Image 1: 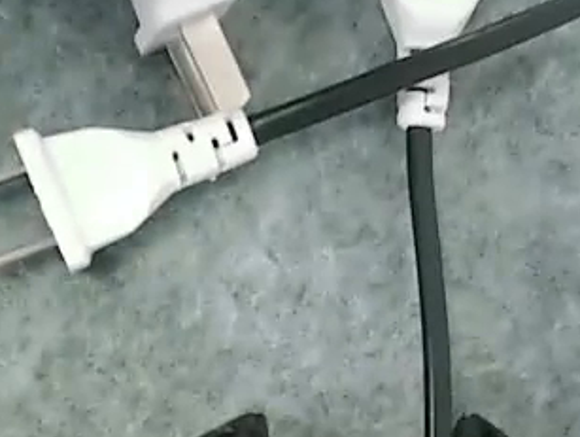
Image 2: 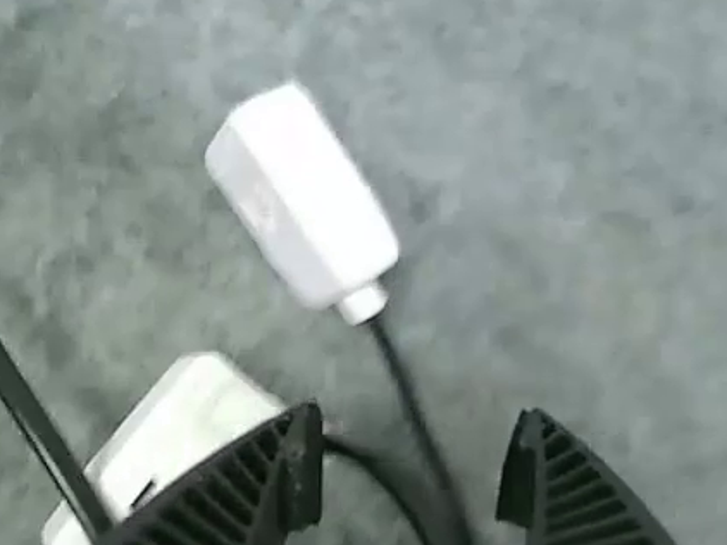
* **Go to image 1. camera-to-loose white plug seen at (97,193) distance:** 6 in
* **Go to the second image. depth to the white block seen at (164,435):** 6 in
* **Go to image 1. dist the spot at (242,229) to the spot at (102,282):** 1 in
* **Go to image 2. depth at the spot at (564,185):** 9 in
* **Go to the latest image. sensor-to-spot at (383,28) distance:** 9 in
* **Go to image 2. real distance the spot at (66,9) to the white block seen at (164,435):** 4 in
